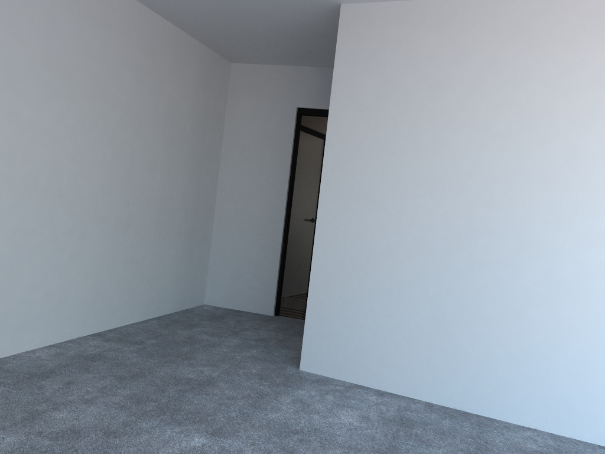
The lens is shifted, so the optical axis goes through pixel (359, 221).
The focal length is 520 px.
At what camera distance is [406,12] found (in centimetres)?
334

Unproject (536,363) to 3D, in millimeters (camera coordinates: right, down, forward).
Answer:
(1007, 807, 2968)

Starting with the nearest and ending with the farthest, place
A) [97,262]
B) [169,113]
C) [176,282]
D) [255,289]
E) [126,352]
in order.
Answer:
[126,352]
[97,262]
[169,113]
[176,282]
[255,289]

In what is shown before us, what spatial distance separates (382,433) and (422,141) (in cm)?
172

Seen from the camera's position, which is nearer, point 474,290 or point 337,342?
point 474,290

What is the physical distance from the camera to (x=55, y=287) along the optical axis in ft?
11.3

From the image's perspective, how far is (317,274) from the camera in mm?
3519

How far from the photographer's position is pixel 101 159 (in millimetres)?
3719

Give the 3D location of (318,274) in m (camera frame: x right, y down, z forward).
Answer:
(-0.28, 0.36, 3.52)

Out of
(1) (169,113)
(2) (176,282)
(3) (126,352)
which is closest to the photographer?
(3) (126,352)

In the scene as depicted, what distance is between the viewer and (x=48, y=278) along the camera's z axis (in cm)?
338

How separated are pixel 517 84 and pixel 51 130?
9.47 feet

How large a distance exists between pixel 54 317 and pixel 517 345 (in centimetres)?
299

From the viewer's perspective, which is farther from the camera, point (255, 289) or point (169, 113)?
point (255, 289)

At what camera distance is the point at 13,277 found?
3.13m

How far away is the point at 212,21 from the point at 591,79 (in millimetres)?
2880

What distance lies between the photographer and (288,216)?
5.20 m

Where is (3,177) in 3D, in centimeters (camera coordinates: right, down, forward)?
(-205, -26, 299)

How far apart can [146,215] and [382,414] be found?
102 inches

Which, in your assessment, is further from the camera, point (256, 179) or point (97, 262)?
point (256, 179)

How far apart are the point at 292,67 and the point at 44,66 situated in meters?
2.44

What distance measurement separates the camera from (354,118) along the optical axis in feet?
11.3

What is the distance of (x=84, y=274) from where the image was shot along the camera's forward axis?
145 inches
